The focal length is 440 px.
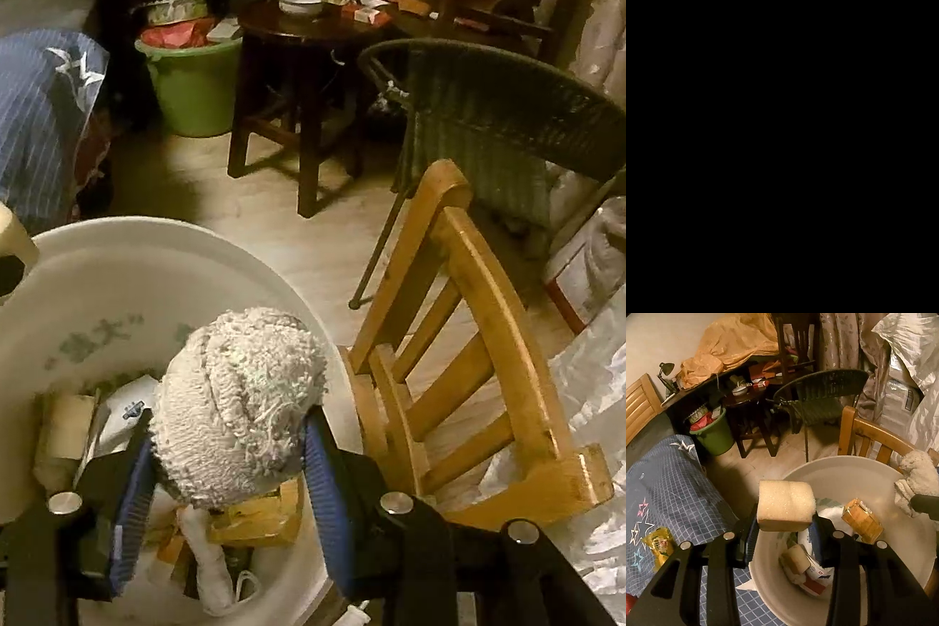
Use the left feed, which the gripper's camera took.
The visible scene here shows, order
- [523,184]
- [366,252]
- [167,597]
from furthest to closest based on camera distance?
[366,252] > [523,184] > [167,597]

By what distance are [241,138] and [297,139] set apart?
16.2 centimetres

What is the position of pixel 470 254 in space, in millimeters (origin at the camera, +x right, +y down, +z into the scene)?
(99, -35, 260)

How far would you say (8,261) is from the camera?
131mm

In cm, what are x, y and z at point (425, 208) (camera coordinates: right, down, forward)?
(8.2, -7.4, 30.3)

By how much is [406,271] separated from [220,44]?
930 mm

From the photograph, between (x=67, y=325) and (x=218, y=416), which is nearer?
(x=218, y=416)

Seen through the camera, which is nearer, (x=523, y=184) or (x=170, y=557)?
(x=170, y=557)

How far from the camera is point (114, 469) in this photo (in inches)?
3.36

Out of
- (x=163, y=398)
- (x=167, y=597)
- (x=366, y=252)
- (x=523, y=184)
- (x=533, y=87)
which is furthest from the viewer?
(x=366, y=252)

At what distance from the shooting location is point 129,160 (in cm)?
108.7

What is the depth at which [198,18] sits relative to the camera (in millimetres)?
944

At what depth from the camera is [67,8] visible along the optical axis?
0.70 metres

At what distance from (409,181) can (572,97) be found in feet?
1.17

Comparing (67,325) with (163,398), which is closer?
(163,398)

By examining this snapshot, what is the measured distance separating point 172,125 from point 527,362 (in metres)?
1.20

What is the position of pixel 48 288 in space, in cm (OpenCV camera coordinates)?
(-15.8, -1.5, 23.1)

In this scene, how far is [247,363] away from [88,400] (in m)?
0.23

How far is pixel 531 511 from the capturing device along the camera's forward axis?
0.649ft

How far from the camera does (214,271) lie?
23.8 cm

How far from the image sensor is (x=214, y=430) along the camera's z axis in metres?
0.10

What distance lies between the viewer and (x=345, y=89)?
3.206 ft

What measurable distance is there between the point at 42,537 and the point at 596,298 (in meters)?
0.98
